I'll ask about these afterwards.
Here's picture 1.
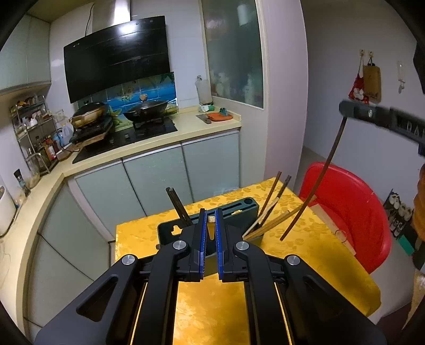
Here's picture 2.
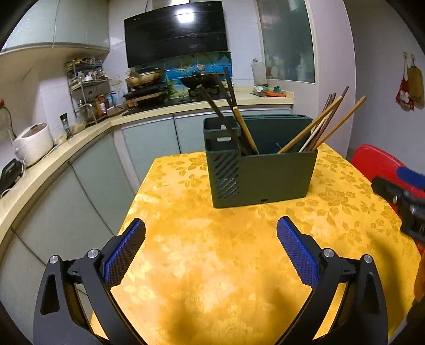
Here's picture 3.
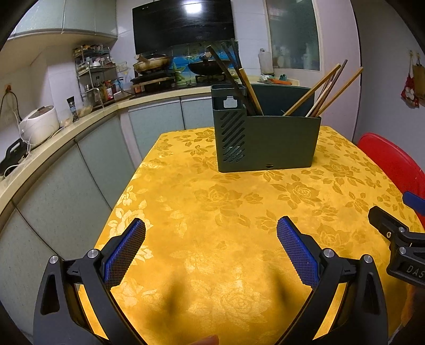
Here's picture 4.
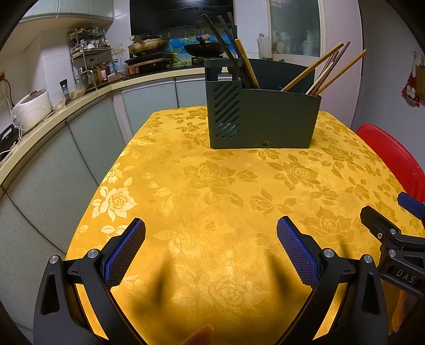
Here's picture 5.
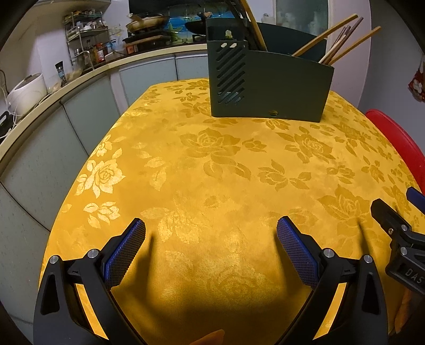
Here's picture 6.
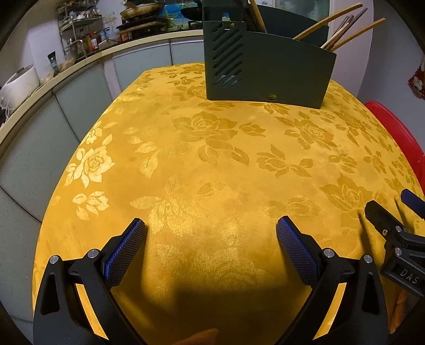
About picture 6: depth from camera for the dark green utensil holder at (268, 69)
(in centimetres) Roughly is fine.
The range from the camera to the dark green utensil holder at (268, 69) is 19 cm.

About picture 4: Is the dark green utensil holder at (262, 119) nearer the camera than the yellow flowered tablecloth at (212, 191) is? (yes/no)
No

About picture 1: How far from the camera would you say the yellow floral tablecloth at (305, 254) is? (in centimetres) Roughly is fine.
The yellow floral tablecloth at (305, 254) is at a depth of 36 cm.

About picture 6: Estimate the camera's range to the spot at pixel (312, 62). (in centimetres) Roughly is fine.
From the lens, the spot at pixel (312, 62) is about 17 cm away.

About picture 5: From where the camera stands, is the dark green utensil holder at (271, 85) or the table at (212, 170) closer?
When the dark green utensil holder at (271, 85) and the table at (212, 170) are compared by distance to the camera, the closer is the table.

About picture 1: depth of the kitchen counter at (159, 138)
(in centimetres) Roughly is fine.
The distance between the lens and the kitchen counter at (159, 138) is 88 cm.

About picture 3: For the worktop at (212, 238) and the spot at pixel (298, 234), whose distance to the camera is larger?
Seen from the camera, of the worktop at (212, 238) and the spot at pixel (298, 234) the further one is the worktop at (212, 238).

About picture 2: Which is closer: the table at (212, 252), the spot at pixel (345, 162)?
Depth-wise, of the table at (212, 252) and the spot at pixel (345, 162), the nearer is the table at (212, 252).

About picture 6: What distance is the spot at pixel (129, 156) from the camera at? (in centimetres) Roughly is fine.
The photo places the spot at pixel (129, 156) at a depth of 16 cm.

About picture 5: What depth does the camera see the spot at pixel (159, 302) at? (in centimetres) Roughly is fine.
The distance between the lens and the spot at pixel (159, 302) is 9 cm.

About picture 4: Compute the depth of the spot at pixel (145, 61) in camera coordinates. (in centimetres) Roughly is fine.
The spot at pixel (145, 61) sits 79 cm from the camera.

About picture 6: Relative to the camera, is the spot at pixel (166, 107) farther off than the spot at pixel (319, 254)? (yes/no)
Yes

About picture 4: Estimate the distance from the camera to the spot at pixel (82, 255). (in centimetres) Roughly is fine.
The camera sees the spot at pixel (82, 255) at a depth of 14 cm.

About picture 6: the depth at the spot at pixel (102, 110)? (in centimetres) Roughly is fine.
The distance from the camera to the spot at pixel (102, 110) is 77 cm.

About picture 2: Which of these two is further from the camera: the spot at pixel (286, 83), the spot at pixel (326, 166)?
Depth comparison of the spot at pixel (286, 83) and the spot at pixel (326, 166): the farther is the spot at pixel (286, 83).

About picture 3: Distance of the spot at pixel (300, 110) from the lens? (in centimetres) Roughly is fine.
The range from the camera to the spot at pixel (300, 110) is 28 cm.

